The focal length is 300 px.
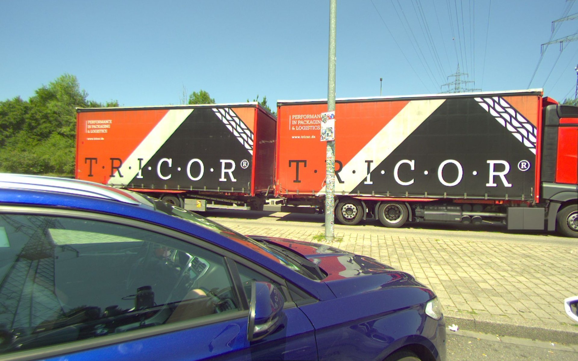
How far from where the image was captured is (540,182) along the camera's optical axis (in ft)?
27.8

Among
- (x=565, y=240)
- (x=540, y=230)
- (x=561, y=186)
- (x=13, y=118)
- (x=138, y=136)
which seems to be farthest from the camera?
(x=13, y=118)

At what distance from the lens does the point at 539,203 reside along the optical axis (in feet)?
29.5

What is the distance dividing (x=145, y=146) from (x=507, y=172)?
1222cm

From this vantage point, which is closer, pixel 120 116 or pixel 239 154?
pixel 239 154

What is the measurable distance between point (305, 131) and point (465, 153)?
489 cm

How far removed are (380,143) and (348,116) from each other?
52.0 inches

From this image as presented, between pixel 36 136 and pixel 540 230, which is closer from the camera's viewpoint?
pixel 540 230

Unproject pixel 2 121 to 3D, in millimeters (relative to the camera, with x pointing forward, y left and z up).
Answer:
(37053, 36037, 7297)

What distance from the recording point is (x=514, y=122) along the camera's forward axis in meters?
8.54

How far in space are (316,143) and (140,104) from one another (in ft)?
22.7

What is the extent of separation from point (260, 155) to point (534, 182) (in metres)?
8.25

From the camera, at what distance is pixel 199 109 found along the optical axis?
10.8m

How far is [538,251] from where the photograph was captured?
19.0 feet

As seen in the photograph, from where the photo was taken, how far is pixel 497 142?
8.56 m

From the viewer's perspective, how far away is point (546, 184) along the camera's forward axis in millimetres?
8434

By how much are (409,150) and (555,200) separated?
14.1 ft

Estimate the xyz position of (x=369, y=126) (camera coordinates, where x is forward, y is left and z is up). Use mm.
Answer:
(9402, -2481, 1708)

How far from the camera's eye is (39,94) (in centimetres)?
4273

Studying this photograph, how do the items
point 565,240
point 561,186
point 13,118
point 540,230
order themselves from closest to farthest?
point 565,240
point 561,186
point 540,230
point 13,118

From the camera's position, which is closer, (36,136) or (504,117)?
(504,117)

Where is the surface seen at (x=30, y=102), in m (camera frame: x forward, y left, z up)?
(41.94, 36.94, 10.90)

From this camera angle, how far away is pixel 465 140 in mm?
8865
